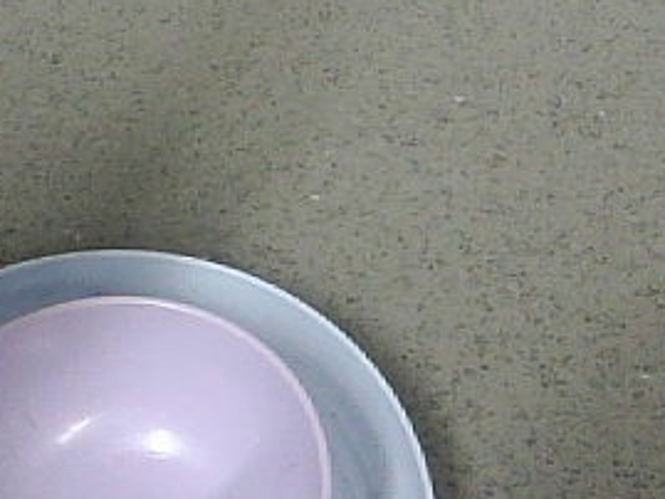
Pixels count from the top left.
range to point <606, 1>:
57.6 centimeters.
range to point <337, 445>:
41.7 centimeters.
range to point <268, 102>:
53.8 centimeters.
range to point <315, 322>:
43.1 centimeters.
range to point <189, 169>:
51.4 centimeters.
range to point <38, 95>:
54.0 centimeters.
